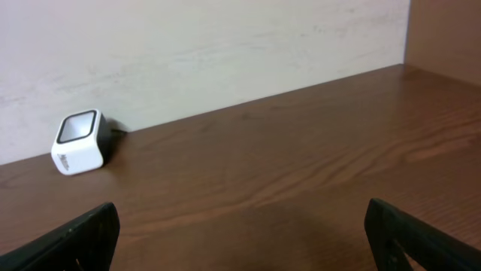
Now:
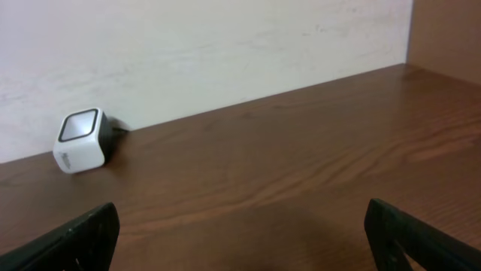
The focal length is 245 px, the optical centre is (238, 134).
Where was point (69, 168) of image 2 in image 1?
[67, 170]
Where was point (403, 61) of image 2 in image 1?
[401, 61]
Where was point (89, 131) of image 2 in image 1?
[87, 132]
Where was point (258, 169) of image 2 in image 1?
[256, 170]
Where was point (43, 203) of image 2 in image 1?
[41, 205]
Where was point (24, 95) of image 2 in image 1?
[22, 97]
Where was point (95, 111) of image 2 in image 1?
[94, 112]
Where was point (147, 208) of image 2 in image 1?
[146, 210]
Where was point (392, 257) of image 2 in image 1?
on the gripper
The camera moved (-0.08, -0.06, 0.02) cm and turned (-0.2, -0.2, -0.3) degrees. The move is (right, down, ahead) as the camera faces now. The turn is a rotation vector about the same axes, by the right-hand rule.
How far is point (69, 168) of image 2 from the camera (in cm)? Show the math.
In image 1: (67, 170)
Lens distortion: small
Without the rotation = (67, 170) rotated by (0.2, 0.2, 0.3) degrees = (68, 168)
Parallax in x = 68 − 69 = -1 px, too small to triangulate
Depth by eye ≈ 47.1 cm
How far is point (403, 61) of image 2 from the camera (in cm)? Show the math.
In image 1: (401, 61)
Lens distortion: small
Without the rotation = (401, 61) rotated by (0.2, 0.2, 0.3) degrees = (403, 61)
Parallax in x = 403 − 403 = 0 px, too small to triangulate
Depth by eye ≈ 61.3 cm
